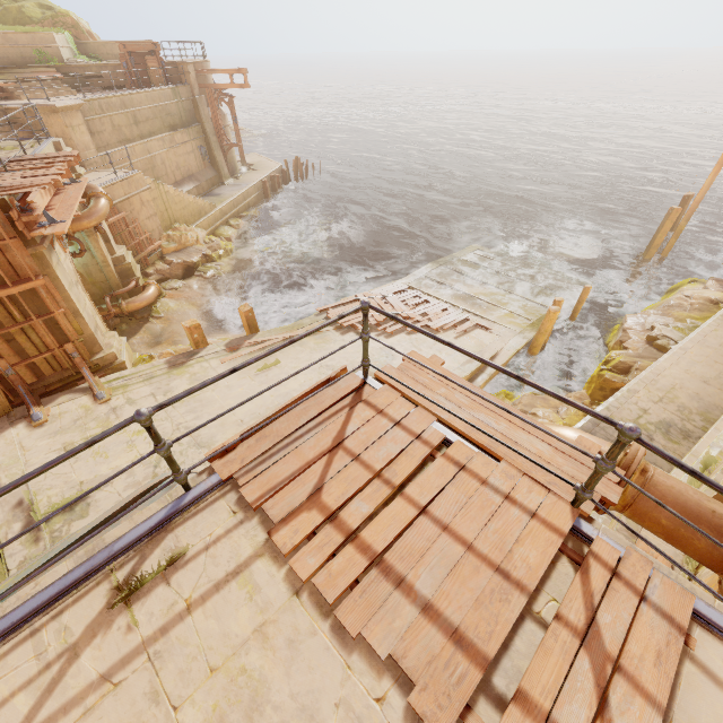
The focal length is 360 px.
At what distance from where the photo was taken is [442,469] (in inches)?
122

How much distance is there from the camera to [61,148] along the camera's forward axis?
12.2 meters

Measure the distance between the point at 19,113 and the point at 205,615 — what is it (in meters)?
22.8

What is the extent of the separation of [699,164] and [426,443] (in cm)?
5480

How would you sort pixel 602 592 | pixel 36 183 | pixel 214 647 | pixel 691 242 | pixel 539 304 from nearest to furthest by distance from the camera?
pixel 214 647 → pixel 602 592 → pixel 36 183 → pixel 539 304 → pixel 691 242

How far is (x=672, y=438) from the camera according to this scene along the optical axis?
24.1 feet

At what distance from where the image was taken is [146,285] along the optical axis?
50.4 ft

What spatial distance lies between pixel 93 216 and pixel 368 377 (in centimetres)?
1303

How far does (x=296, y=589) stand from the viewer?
2465mm

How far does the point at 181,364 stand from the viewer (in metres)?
10.6

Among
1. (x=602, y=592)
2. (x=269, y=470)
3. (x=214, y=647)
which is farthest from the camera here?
(x=269, y=470)

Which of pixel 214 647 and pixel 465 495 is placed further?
pixel 465 495

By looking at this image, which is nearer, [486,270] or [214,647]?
[214,647]

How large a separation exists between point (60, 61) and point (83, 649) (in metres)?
31.5

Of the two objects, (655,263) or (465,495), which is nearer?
(465,495)

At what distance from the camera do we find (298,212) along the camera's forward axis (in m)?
29.0

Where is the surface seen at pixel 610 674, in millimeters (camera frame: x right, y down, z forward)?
(1452, 1828, 2107)

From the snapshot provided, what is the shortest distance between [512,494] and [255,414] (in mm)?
7490

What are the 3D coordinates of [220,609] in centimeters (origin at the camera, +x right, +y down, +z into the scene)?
(-93, 163, 238)

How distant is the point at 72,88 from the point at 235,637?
2947 centimetres

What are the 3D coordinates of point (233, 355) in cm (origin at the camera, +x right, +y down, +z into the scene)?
(-398, -19, 1123)

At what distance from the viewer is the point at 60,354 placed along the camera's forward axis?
8945mm

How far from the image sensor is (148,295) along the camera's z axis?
1494 cm
